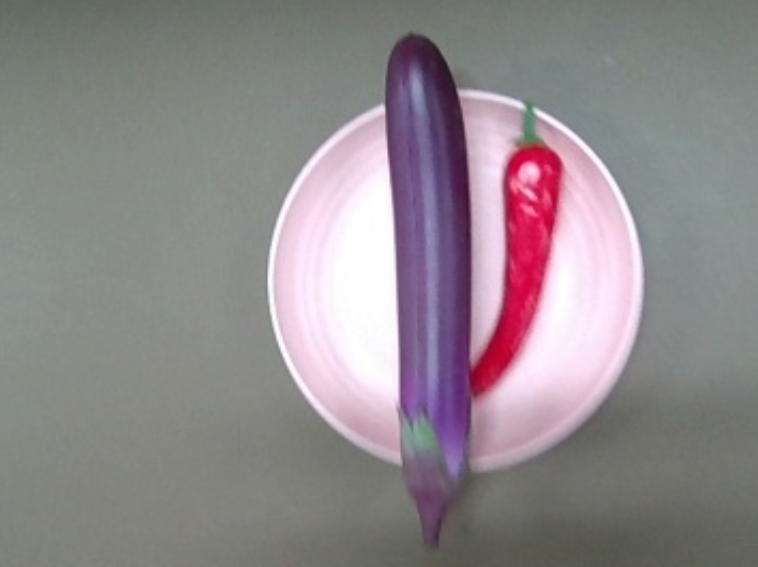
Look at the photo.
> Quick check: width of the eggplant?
0.035 m
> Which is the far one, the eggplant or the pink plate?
The pink plate
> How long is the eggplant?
0.233 m
